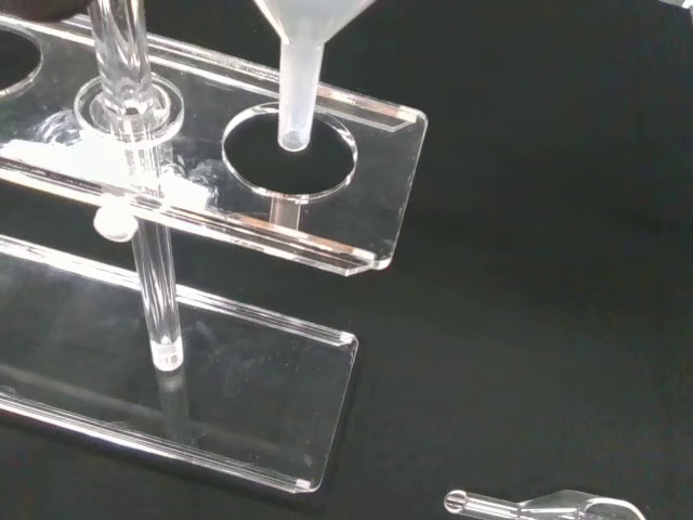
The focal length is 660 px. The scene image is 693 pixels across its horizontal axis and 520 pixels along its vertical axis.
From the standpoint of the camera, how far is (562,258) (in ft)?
1.507

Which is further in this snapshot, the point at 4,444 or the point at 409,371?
the point at 409,371

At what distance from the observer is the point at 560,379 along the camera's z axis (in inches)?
15.78

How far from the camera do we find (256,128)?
0.226 metres

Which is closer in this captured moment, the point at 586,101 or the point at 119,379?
the point at 119,379

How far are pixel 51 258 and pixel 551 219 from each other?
0.336 metres

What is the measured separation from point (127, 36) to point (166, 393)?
21.3 centimetres

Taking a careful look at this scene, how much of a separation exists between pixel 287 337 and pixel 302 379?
0.094ft

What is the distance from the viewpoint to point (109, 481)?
1.080ft

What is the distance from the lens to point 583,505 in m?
0.338

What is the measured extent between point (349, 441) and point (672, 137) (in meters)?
0.391

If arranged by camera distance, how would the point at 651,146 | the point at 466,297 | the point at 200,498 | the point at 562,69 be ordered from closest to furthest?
the point at 200,498, the point at 466,297, the point at 651,146, the point at 562,69

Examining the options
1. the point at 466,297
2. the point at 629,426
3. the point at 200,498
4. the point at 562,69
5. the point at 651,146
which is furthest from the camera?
the point at 562,69

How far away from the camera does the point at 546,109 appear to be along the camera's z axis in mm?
555

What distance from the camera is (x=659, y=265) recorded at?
18.44 inches

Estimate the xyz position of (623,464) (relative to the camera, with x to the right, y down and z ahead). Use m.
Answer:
(0.153, 0.114, 0.374)

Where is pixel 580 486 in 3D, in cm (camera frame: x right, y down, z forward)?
(12.5, 12.3, 36.2)

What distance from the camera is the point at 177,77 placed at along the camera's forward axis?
0.233 meters

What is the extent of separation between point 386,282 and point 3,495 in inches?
9.38

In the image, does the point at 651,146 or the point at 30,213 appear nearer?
the point at 30,213

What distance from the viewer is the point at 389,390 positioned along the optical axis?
38.0cm

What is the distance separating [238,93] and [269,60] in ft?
1.078

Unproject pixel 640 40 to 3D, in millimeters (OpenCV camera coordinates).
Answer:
(278, -212, 640)
